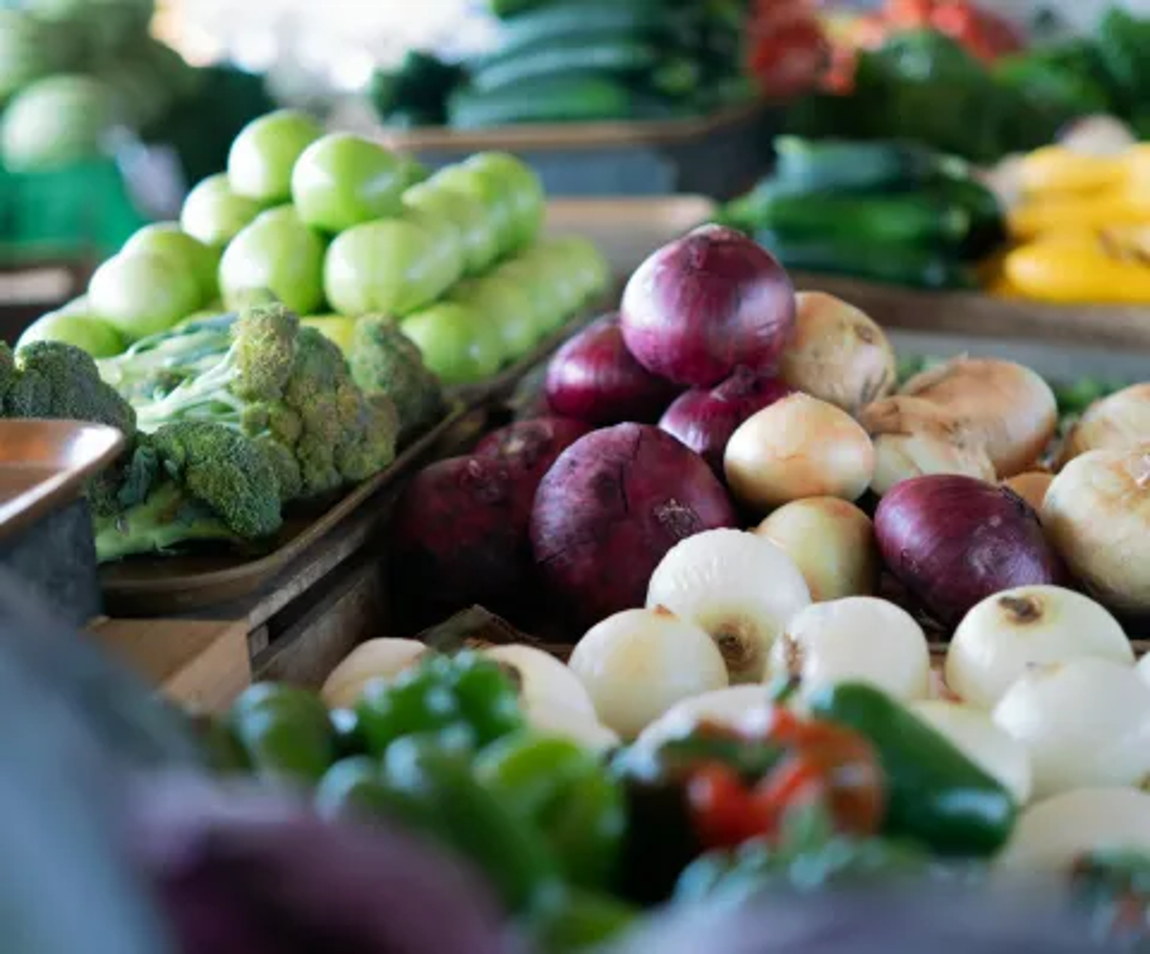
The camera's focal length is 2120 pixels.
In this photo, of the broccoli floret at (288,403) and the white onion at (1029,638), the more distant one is the broccoli floret.
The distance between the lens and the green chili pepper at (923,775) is 694 mm.
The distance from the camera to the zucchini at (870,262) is 1688 mm.
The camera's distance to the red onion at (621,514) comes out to 994 mm.
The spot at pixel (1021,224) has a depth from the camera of 1784 mm.
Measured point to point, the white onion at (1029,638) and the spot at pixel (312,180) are 565 mm apart.
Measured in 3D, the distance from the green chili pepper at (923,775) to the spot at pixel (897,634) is 167 mm.
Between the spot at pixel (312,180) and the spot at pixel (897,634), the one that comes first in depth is the spot at pixel (897,634).
